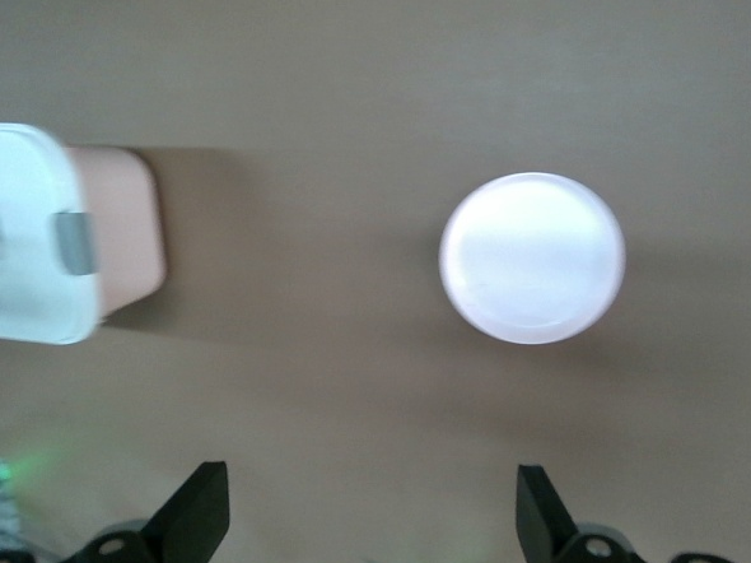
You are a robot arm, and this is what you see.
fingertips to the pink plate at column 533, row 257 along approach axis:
376 mm
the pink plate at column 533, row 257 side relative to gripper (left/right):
right
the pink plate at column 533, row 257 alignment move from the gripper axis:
148 mm right; 59 mm up
